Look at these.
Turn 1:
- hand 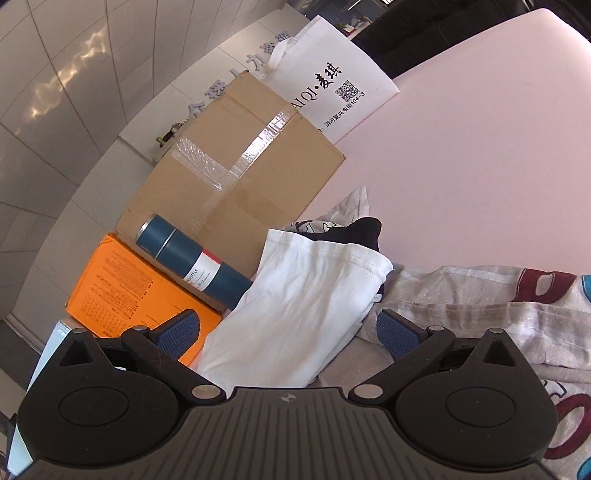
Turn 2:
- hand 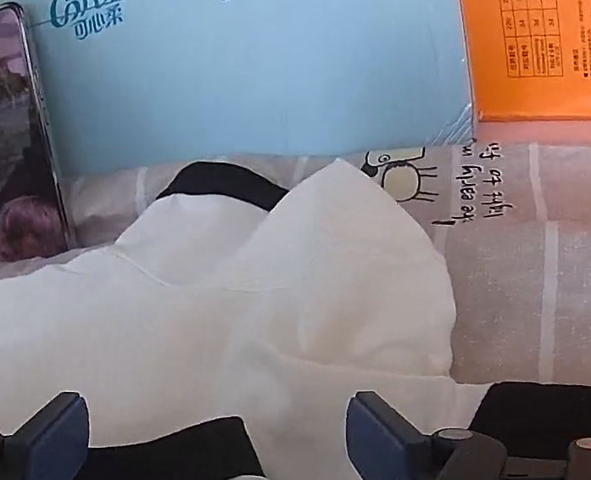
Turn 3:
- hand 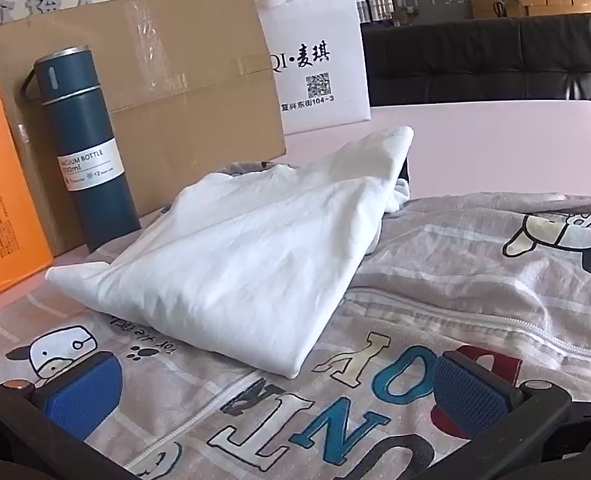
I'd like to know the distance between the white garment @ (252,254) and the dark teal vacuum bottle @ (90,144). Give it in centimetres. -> approx. 25.9 centimetres
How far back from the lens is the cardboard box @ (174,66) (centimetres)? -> approx. 61.2 centimetres
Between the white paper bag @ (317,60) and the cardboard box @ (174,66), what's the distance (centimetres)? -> approx. 32.6 centimetres
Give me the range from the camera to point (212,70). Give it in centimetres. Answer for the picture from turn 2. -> approx. 36.7 centimetres
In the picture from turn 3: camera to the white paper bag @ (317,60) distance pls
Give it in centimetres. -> approx. 84.9 centimetres
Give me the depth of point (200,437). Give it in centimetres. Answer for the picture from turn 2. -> approx. 19.3 centimetres
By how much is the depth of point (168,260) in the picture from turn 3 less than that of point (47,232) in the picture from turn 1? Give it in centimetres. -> 270.5 centimetres
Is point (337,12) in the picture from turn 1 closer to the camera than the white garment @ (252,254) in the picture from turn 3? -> no
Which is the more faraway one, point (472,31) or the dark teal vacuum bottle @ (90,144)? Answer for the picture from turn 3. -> point (472,31)
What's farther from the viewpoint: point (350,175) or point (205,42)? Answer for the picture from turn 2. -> point (205,42)
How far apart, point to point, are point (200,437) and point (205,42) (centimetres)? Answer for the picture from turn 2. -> approx. 24.5 centimetres
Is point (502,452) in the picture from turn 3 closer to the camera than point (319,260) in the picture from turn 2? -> yes
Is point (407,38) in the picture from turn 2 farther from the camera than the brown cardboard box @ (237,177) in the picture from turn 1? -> no
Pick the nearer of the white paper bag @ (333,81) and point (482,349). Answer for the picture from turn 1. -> point (482,349)
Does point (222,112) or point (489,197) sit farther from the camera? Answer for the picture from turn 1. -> point (222,112)
